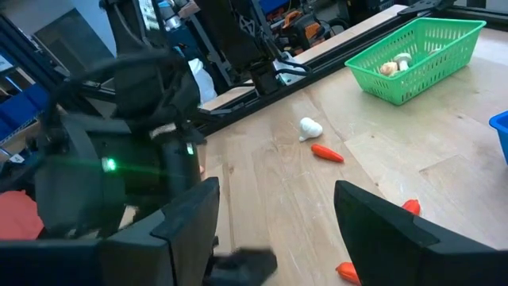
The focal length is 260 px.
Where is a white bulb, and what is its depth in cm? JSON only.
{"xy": [311, 129], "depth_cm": 39.9}
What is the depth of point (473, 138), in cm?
28.7
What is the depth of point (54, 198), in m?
0.170
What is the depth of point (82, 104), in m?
0.514
